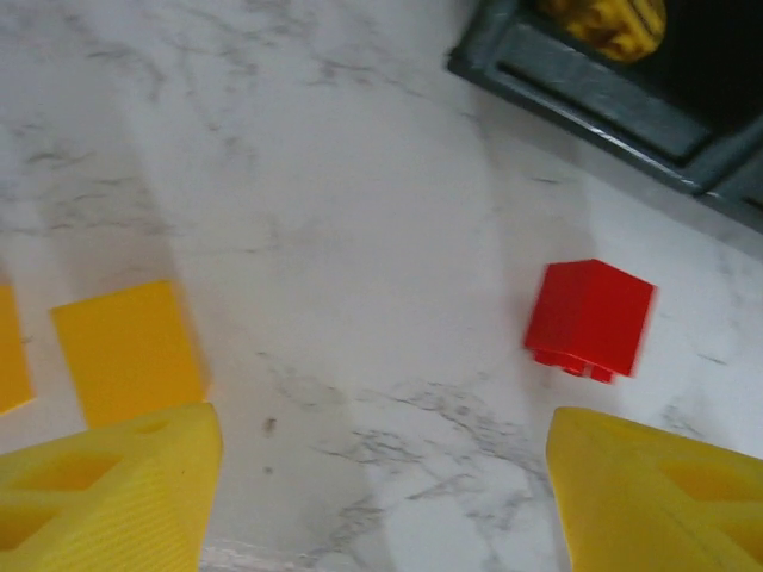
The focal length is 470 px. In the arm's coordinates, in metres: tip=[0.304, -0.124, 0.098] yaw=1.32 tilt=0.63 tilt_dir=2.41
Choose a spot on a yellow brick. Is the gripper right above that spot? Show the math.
Yellow brick: at (134, 360)
Spot straight below the gripper: (313, 369)
Error right in the picture ≈ -0.057 m
Error up in the picture ≈ 0.008 m
Picture right, in the arm's axes = (cos(yaw), sin(yaw)) = (cos(1.32), sin(1.32)) = (0.248, 0.969)
Picture up, in the arm's axes = (-sin(yaw), cos(yaw)) = (-0.969, 0.248)
Move = error right × picture right + error up × picture up = -0.057 × (0.248, 0.969) + 0.008 × (-0.969, 0.248) = (-0.022, -0.053) m
Target = tip + move = (0.304, -0.124) + (-0.022, -0.053) = (0.282, -0.177) m
Length of the move = √((-0.022)² + (-0.053)²) = 0.057 m
Lined up (within 0.02 m)? 0.057 ≥ 0.02, so no
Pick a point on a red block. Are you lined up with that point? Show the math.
Red block: at (591, 306)
Spot straight below the gripper: (313, 369)
Error right in the picture ≈ 0.100 m
Error up in the picture ≈ 0.025 m
Picture right, in the arm's axes = (cos(yaw), sin(yaw)) = (cos(1.32), sin(1.32)) = (0.248, 0.969)
Picture up, in the arm's axes = (-sin(yaw), cos(yaw)) = (-0.969, 0.248)
Move = error right × picture right + error up × picture up = 0.100 × (0.248, 0.969) + 0.025 × (-0.969, 0.248) = (0.001, 0.103) m
Target = tip + move = (0.304, -0.124) + (0.001, 0.103) = (0.305, -0.021) m
Length of the move = √(0.001² + 0.103²) = 0.103 m
Lined up (within 0.02 m)? 0.103 ≥ 0.02, so no
